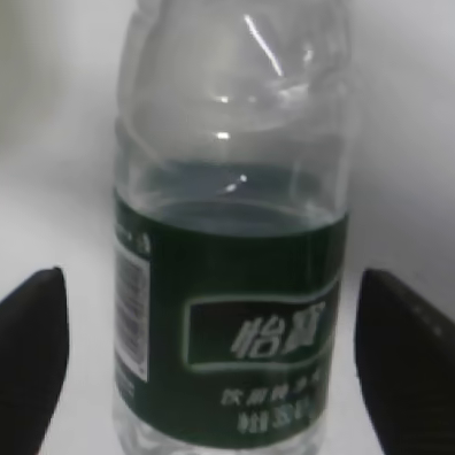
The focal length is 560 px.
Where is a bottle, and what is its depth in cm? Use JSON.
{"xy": [234, 124], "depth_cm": 16.5}
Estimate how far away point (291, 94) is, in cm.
16.6
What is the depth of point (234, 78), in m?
0.164
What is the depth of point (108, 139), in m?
0.172
